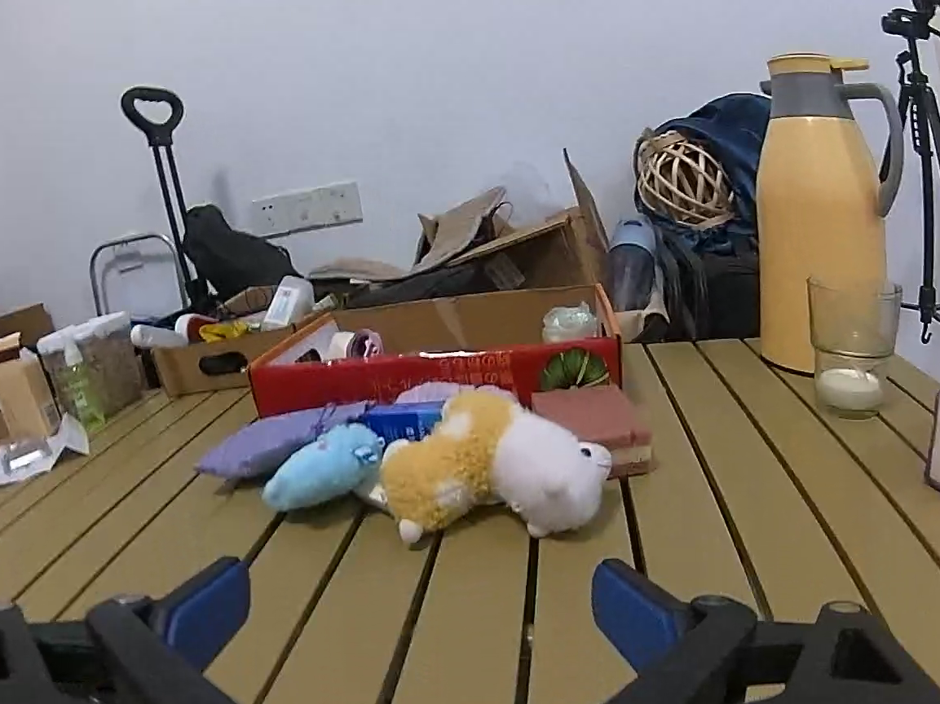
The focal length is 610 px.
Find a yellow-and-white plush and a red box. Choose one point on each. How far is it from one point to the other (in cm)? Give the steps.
Yellow-and-white plush: pixel (492, 451), depth ≈ 35.4 cm
Red box: pixel (500, 359), depth ≈ 47.9 cm
Difference across the image ≈ 7.1 cm
Depth difference = 47.9 - 35.4 = 12.5 cm
Straight-line distance = √(difference across the image² + depth difference²) = √(7.1² + 12.5²) = 14.4 cm
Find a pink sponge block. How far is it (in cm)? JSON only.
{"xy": [595, 414], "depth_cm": 42.0}
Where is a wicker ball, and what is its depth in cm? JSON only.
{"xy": [681, 182], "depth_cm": 93.4}
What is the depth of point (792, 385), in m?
0.483
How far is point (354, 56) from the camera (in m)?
1.101
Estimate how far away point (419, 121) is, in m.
1.136
